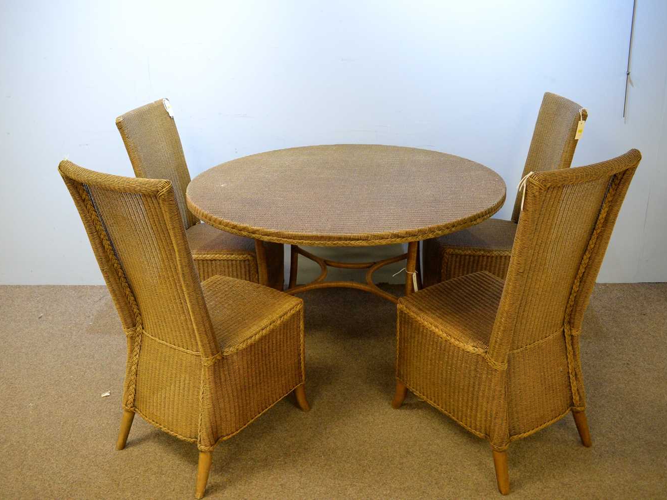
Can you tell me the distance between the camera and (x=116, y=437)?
1910 millimetres

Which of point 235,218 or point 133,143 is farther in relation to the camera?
point 133,143

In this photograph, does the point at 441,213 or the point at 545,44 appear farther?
the point at 545,44

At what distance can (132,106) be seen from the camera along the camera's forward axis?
2.57m

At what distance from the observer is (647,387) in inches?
82.5

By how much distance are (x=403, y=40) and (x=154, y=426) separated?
1.74m

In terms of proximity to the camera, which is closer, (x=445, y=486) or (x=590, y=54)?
(x=445, y=486)

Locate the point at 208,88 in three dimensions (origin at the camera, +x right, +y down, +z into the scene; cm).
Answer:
(-53, -68, 252)

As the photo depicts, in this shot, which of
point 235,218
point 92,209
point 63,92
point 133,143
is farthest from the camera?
point 63,92

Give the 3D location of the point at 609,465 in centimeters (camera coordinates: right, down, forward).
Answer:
(80, 63, 176)

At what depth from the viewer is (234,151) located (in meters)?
2.63

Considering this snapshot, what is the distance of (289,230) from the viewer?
1652 millimetres

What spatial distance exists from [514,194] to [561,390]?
3.72ft

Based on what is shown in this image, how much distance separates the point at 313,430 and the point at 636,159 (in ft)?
3.99

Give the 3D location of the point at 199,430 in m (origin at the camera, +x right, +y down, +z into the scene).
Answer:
(-0.36, 0.49, 1.63)

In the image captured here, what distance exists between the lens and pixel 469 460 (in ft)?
5.87

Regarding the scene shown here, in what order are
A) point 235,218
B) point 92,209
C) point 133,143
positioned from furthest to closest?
1. point 133,143
2. point 235,218
3. point 92,209

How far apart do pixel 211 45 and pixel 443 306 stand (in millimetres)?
1470

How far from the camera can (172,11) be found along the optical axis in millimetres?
2419

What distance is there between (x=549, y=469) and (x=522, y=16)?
1.70 m

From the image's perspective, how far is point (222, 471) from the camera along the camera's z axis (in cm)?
176

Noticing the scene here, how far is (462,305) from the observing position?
70.7 inches

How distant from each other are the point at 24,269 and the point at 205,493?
1.76 m
